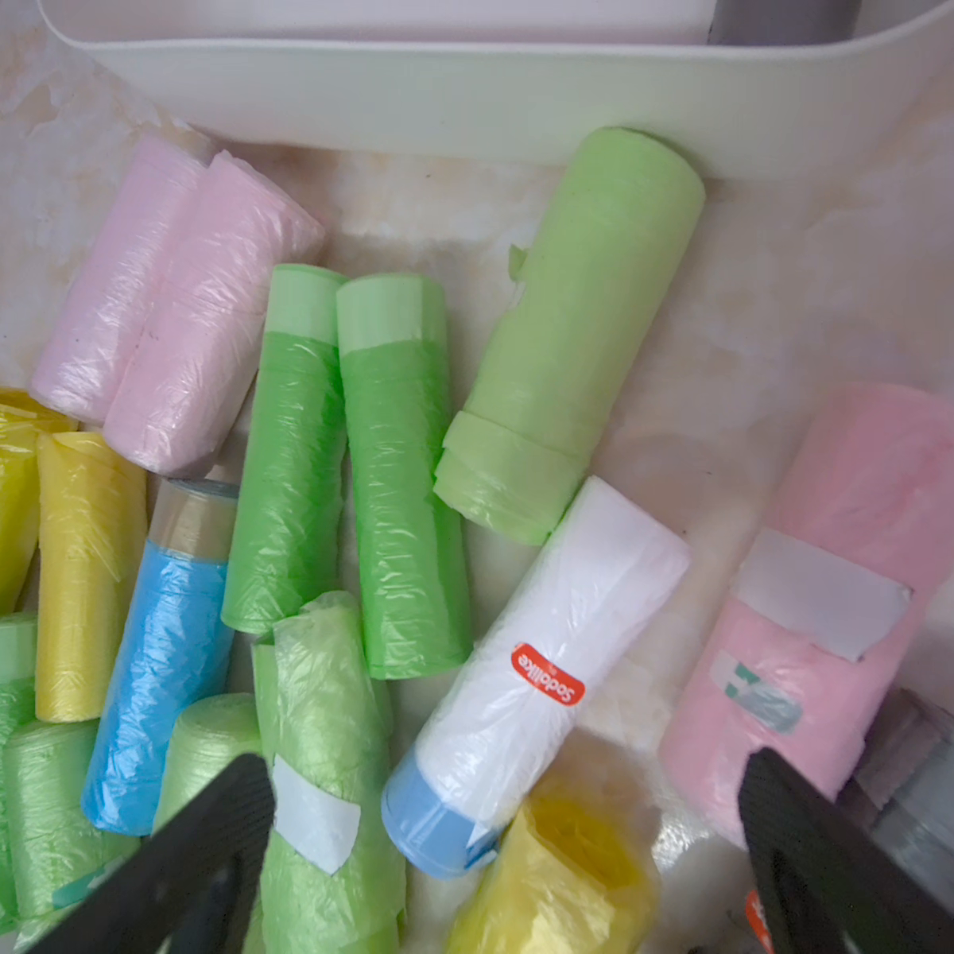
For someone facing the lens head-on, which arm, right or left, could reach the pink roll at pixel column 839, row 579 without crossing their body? Left
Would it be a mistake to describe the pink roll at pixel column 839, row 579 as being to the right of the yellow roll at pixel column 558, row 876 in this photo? No
